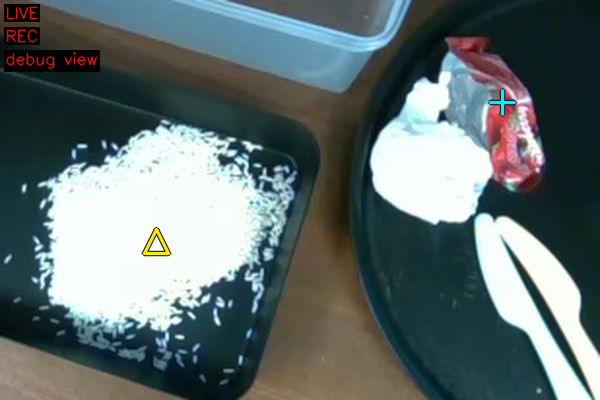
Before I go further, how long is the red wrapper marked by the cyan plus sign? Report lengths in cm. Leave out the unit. 10.1
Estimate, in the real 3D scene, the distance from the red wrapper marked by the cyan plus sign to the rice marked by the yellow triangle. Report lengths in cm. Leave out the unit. 24.0
